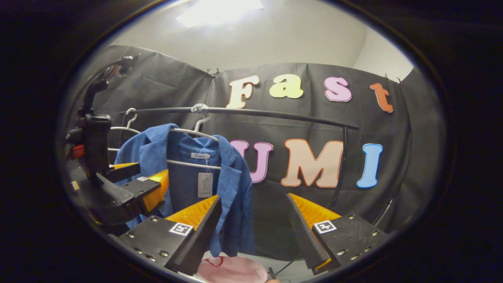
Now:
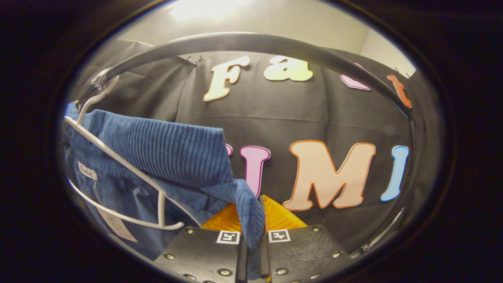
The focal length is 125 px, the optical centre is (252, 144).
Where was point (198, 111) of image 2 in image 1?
[221, 117]
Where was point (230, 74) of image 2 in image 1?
[245, 90]
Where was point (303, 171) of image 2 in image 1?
[293, 158]
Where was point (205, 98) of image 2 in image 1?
[227, 108]
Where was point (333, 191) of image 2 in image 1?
[315, 173]
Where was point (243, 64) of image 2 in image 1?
[254, 83]
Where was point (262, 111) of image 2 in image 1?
[268, 120]
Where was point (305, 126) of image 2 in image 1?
[295, 130]
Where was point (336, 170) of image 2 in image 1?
[315, 159]
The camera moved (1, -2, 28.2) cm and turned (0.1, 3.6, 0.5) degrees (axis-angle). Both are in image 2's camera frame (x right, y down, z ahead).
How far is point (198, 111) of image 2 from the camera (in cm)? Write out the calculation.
Match in image 1: (221, 117)
Lens distortion: too large to triangulate
Estimated depth ≈ 63.6 cm
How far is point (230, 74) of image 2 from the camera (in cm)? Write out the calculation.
Match in image 1: (245, 90)
Lens distortion: too large to triangulate
Estimated depth ≈ 61.6 cm
